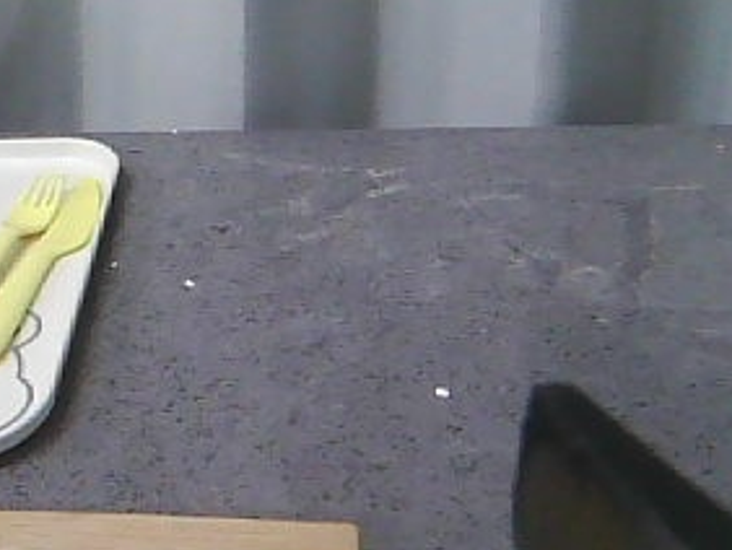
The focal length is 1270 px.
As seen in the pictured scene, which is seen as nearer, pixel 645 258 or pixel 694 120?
pixel 645 258

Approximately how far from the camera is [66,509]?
0.463 meters

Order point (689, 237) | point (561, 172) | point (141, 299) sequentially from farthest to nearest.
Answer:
point (561, 172) > point (689, 237) > point (141, 299)

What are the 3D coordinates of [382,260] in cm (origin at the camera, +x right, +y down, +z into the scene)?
(0.8, -0.7, 61.2)

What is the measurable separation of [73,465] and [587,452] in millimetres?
405

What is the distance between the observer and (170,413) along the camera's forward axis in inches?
20.09

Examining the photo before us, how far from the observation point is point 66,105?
30.92 inches

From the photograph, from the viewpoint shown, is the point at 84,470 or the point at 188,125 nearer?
the point at 84,470

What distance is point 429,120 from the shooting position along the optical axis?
0.763 metres

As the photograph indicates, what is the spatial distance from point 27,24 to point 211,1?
0.404 ft

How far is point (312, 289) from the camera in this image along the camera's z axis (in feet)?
1.933

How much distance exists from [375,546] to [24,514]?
120mm

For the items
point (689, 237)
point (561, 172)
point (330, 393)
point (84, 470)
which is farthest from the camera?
point (561, 172)

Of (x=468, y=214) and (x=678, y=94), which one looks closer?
(x=468, y=214)

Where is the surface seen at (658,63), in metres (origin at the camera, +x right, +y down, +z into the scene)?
(0.168, -0.123, 0.759)

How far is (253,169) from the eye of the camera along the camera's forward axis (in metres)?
0.692

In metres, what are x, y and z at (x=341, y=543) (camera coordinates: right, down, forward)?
(-0.009, 0.087, 0.429)

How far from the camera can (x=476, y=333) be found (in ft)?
1.840

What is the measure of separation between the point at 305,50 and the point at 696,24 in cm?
22.1

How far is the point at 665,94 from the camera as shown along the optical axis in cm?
76.7

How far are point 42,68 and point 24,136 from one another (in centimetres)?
7.8

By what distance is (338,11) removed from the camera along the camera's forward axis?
0.732m

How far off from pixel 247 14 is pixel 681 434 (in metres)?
0.345
